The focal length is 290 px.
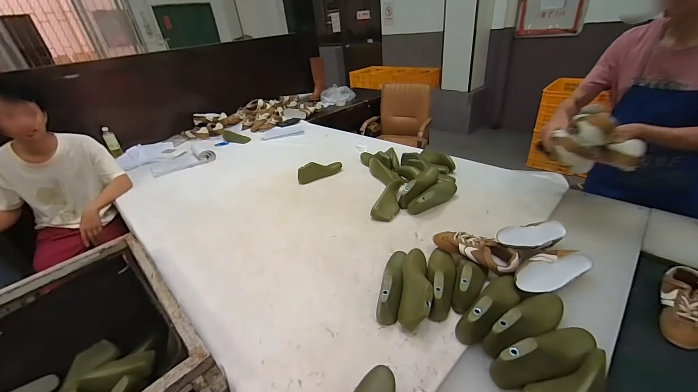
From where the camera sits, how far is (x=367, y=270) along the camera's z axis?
910 mm

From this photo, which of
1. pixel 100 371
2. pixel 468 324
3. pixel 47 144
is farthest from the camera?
pixel 47 144

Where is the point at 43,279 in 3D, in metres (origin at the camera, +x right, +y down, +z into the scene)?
(-0.925, 0.254, 0.889)

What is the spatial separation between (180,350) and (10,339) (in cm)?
70.8

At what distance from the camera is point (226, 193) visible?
4.639 ft

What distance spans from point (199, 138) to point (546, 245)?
2292 mm

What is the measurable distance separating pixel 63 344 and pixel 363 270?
1.052m

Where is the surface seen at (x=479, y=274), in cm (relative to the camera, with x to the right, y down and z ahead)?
(35.6, 21.6, 80.3)

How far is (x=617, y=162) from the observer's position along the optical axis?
0.822m

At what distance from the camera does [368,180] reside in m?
1.422

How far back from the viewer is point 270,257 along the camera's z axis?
1009 millimetres

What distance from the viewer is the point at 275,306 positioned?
837 mm

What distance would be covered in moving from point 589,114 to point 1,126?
2.286m

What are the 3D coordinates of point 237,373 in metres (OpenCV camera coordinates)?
(-0.252, 0.402, 0.666)

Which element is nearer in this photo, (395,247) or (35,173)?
(395,247)

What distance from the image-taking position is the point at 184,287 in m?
0.904

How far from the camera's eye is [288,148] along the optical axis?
6.176 ft

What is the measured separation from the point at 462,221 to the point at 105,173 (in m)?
1.793

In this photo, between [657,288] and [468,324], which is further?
[657,288]

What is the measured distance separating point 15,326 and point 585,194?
197.0 cm

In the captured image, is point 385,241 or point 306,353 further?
point 385,241

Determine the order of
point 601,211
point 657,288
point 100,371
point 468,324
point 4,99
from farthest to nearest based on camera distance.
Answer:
point 4,99, point 601,211, point 100,371, point 657,288, point 468,324

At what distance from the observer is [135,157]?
197.6 centimetres
